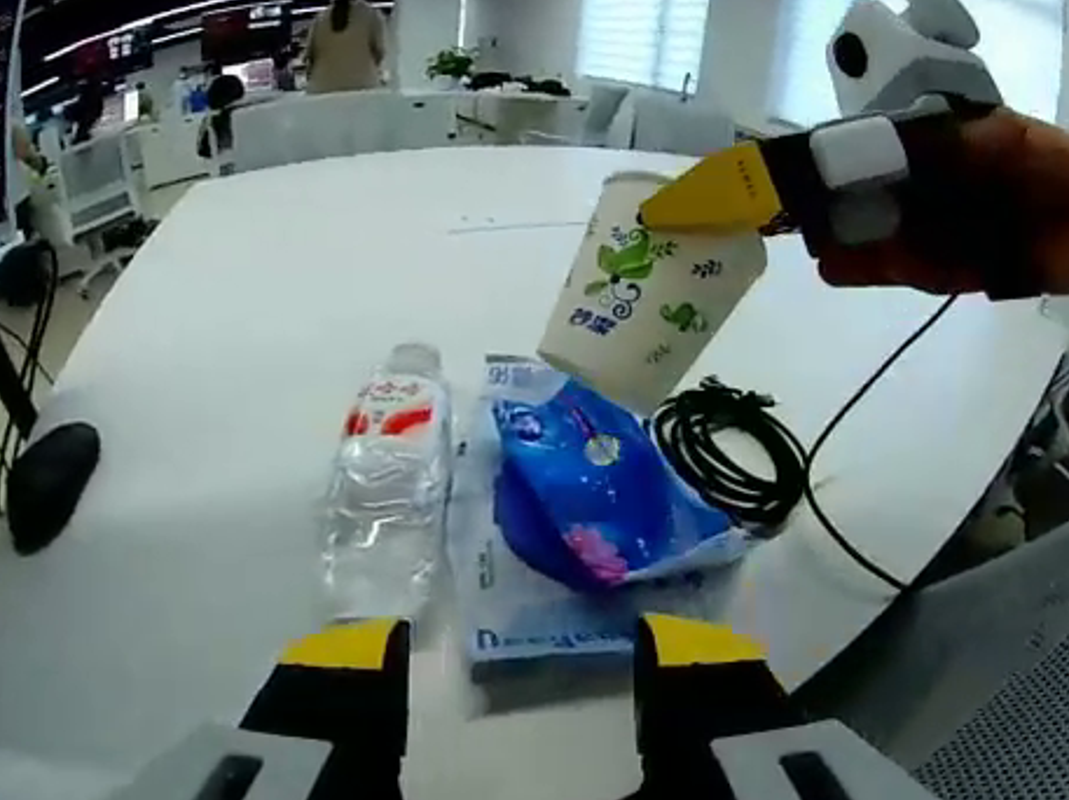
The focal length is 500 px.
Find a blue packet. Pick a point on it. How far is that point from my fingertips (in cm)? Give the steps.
Where the fingertips would meet: at (512, 596), depth ≈ 12.4 cm
Blue packet: at (592, 508), depth ≈ 22.2 cm
Forward = object depth − fingertip depth = 22.2 − 12.4 = 9.8 cm
Right of the fingertips ≈ 3.5 cm
Down from the fingertips ≈ -0.3 cm
Straight-line distance = √(forward² + right² + down²) = √(9.8² + 3.5² + (-0.3)²) = 10.4 cm
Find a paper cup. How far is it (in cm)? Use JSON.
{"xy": [651, 293], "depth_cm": 16.7}
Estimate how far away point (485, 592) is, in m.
0.20
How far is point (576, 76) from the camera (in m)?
3.84
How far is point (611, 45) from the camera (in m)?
3.31
